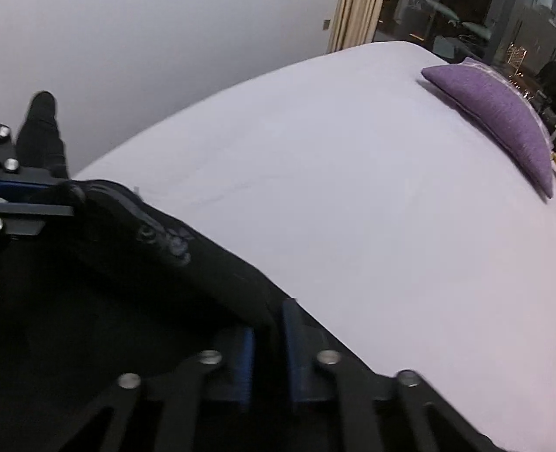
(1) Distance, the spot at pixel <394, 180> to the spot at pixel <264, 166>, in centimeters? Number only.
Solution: 13.9
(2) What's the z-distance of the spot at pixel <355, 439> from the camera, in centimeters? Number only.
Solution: 4.5
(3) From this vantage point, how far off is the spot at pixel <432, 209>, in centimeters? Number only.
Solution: 25.0
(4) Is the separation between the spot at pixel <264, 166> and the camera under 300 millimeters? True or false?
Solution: True.
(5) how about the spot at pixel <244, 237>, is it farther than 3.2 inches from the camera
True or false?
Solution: True.
